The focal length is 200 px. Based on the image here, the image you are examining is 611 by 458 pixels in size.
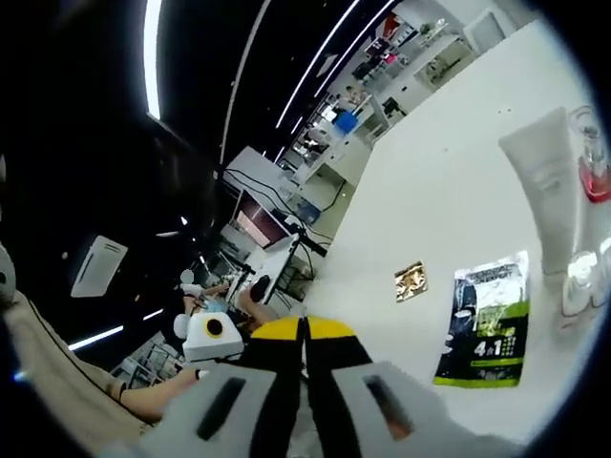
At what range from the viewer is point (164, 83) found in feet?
4.73

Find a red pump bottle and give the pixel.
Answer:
[594, 162]

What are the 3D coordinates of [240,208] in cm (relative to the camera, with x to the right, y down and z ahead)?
(-26.3, -7.9, 79.4)

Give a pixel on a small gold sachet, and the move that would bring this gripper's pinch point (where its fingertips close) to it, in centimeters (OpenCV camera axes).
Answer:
(411, 281), offset (17.5, 3.9, 17.6)

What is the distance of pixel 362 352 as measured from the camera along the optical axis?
6.8cm

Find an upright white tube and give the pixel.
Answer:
(549,186)

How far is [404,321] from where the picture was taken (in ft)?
0.87

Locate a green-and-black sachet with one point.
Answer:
(485, 334)

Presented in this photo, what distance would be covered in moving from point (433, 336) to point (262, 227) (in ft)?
2.26

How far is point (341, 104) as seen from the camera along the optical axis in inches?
186.30

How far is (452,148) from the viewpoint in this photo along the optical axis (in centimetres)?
37.8

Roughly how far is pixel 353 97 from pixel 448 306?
550.0cm

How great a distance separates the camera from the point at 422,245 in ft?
1.09

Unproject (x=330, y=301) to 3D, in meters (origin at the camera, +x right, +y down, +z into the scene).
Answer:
(0.070, 0.195, 0.499)

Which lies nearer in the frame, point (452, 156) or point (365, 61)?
point (452, 156)

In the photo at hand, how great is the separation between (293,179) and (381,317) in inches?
152.66

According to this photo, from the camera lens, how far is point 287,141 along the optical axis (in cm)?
529.2

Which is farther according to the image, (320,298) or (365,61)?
(365,61)

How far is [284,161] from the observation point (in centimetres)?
543.5

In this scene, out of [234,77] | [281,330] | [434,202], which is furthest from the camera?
[234,77]

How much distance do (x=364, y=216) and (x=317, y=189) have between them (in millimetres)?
3434
